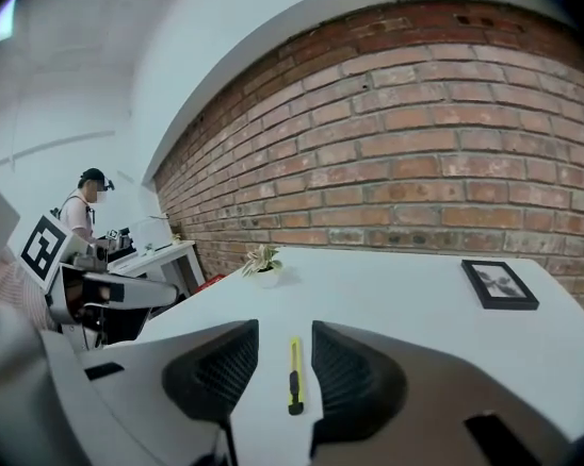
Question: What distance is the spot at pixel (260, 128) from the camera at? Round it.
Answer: 51 centimetres

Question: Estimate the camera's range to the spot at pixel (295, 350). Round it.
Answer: 17 centimetres

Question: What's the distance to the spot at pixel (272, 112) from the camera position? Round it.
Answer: 47 centimetres

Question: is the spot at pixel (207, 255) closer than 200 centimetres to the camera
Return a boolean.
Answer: True

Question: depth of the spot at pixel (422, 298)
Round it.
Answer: 21 centimetres

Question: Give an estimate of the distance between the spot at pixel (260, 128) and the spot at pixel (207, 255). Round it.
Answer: 87 centimetres

